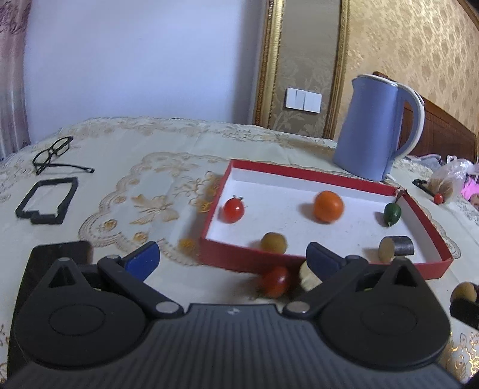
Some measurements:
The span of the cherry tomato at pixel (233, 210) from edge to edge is 0.03m.
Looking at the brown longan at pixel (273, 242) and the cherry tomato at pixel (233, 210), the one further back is the cherry tomato.
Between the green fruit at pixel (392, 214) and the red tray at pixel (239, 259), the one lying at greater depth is the green fruit.
